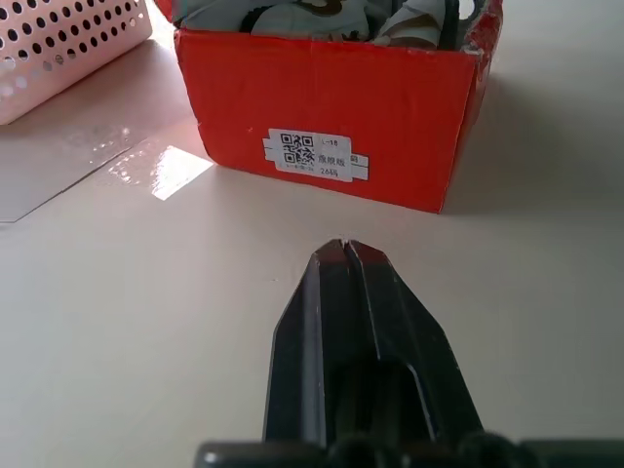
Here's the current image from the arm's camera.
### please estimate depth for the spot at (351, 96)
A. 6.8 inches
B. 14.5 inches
A.

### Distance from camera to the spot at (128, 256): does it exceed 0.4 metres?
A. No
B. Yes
A.

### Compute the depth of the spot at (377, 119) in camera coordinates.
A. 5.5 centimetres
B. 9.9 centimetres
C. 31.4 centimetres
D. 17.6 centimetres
D.

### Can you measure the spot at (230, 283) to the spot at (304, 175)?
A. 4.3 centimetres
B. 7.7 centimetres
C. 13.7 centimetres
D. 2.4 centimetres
B.

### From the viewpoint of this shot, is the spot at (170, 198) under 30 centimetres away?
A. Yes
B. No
A.

